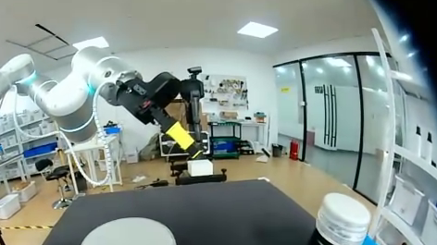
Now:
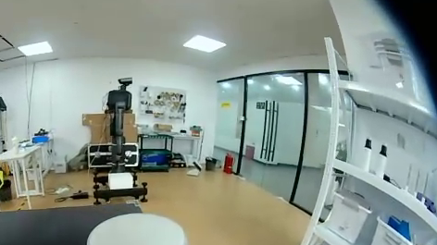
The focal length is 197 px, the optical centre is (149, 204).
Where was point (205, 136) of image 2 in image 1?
[270, 122]
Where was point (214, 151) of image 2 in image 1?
[278, 137]
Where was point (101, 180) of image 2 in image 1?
[178, 168]
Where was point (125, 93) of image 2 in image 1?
[197, 82]
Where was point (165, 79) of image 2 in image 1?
[223, 67]
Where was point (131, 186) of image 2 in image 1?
[211, 172]
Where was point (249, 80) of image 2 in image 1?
[303, 64]
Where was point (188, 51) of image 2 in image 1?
[242, 37]
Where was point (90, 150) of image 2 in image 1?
[161, 139]
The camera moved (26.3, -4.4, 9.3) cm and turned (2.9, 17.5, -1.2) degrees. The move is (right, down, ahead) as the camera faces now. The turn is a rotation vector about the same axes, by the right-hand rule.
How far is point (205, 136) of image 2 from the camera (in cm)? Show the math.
Same point in image 1: (270, 122)
Lens distortion: too large to triangulate
Depth: about 459.4 cm
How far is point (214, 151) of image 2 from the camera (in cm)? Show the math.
Same point in image 1: (278, 137)
Lens distortion: too large to triangulate
Depth: about 474.3 cm
